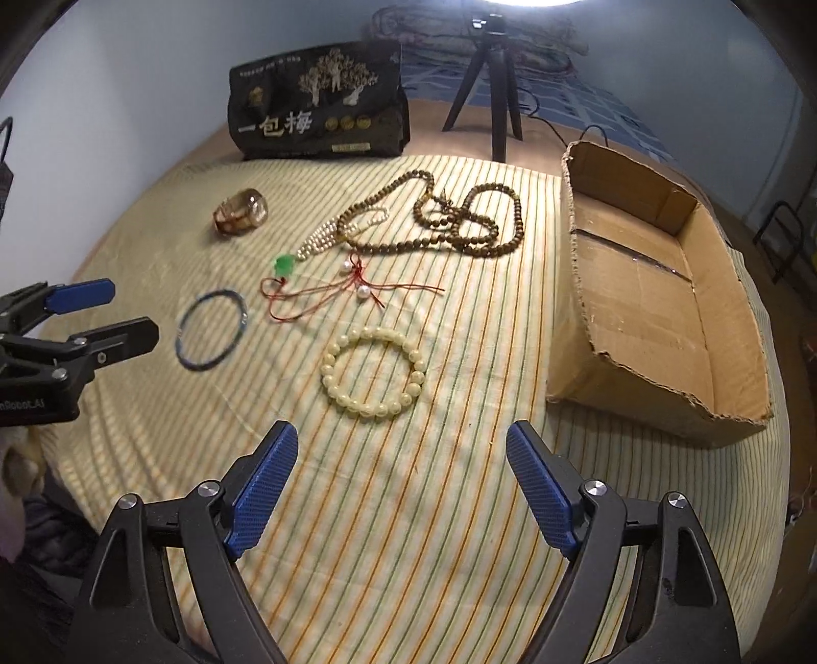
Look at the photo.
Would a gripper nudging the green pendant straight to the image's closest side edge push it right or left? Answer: left
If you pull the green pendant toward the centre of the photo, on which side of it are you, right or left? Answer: right
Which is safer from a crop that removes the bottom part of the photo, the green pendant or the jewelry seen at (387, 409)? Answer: the green pendant
